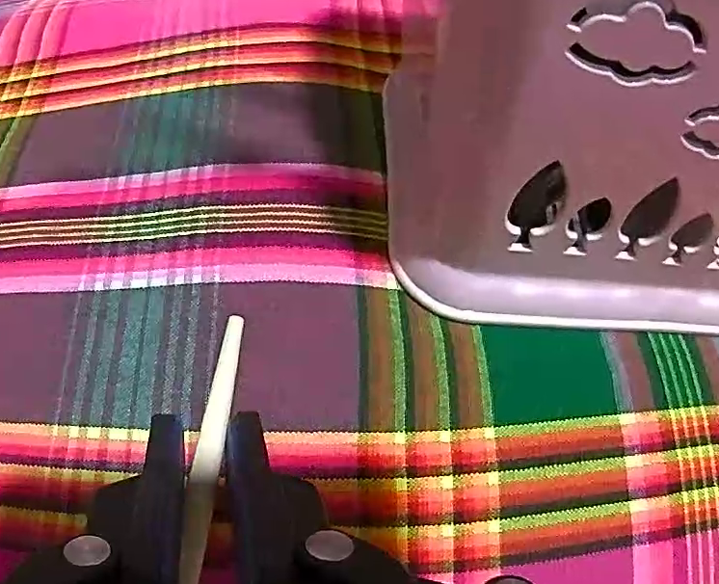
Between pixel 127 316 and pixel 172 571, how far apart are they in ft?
0.260

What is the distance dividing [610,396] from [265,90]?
0.448ft

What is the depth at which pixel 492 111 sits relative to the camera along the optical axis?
0.100 metres

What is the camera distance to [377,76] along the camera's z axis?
7.50 inches

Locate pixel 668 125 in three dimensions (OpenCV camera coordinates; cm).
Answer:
(5.9, -2.9, 9.7)

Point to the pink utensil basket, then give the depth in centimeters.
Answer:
[634, 142], 10.1 centimeters

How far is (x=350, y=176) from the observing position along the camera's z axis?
0.166 m

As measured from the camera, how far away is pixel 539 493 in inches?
4.85

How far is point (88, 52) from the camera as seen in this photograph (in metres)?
0.194

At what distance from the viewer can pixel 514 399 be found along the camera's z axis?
0.441ft

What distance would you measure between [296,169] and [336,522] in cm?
9.6

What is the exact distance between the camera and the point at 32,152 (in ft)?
0.546

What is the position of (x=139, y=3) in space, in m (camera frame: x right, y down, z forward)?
(-0.084, -0.120, 0.210)

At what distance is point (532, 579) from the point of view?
113 mm

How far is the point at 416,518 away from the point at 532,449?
0.102ft

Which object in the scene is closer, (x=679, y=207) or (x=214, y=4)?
(x=679, y=207)

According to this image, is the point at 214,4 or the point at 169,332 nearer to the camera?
the point at 169,332

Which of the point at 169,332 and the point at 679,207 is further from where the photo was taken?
the point at 169,332
